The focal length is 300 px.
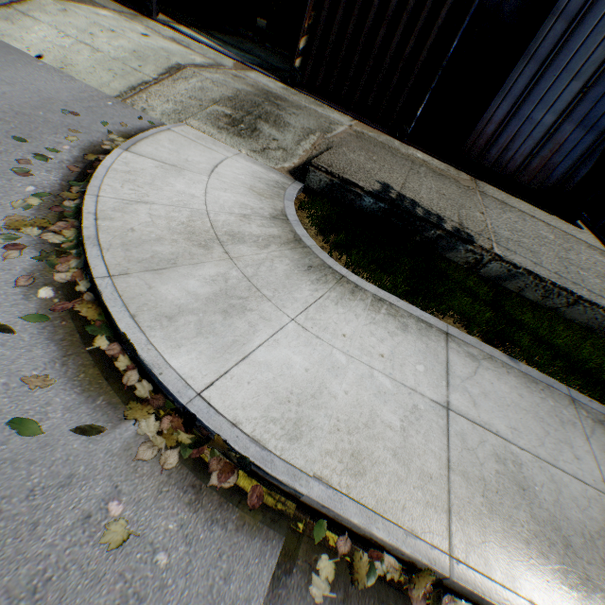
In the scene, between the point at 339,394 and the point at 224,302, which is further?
the point at 224,302

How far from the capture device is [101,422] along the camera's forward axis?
2320 millimetres

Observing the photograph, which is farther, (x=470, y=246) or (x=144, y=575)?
(x=470, y=246)

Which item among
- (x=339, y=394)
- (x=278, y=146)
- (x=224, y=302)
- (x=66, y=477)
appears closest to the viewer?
(x=66, y=477)

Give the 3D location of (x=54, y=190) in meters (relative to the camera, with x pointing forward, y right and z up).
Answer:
(3.98, -3.27, 1.47)

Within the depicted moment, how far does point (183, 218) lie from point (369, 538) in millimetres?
4065

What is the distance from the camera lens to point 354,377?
10.4ft

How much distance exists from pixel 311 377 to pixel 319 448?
0.67 m

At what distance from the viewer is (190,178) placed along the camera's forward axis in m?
4.97

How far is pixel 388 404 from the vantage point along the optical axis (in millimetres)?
3074

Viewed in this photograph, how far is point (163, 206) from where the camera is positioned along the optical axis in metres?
4.18

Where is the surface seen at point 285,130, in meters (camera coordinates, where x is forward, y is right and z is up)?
(7.35, -0.42, 4.17)

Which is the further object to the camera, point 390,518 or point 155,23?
point 155,23

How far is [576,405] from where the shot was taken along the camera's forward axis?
13.4 ft

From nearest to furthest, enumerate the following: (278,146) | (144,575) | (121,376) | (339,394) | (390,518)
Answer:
(144,575)
(390,518)
(121,376)
(339,394)
(278,146)

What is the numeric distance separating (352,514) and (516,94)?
11.9 m

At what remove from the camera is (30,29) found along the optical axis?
739 cm

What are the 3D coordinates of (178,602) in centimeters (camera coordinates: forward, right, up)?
(180, -74, -179)

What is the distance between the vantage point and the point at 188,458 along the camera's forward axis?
2.34m

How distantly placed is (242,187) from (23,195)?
9.71ft

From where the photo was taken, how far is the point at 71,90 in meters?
6.32

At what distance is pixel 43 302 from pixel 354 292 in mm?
3450

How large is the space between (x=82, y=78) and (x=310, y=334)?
8.22 meters
